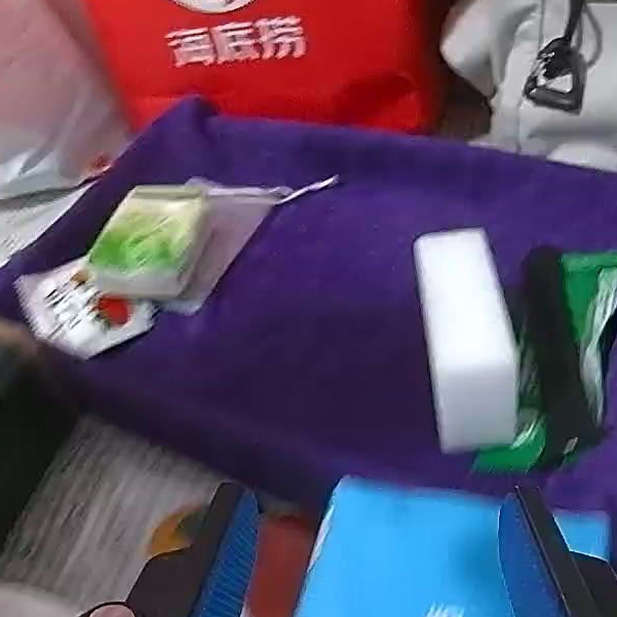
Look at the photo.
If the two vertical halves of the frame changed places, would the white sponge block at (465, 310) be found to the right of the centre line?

no

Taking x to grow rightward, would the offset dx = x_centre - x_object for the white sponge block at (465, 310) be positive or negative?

negative

